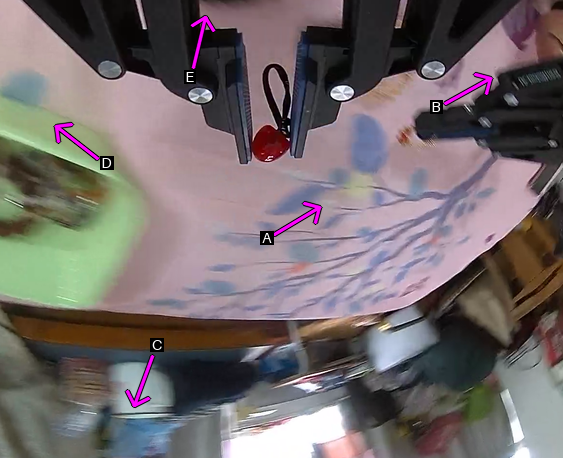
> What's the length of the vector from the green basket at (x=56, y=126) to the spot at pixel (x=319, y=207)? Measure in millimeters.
227
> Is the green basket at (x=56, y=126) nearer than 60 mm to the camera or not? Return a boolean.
false
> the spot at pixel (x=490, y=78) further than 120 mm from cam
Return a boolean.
true
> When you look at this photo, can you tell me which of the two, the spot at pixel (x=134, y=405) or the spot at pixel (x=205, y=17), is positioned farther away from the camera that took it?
spot at pixel (x=134, y=405)
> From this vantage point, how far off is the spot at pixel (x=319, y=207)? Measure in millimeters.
279
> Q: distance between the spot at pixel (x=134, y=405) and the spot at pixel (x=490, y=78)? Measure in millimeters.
589
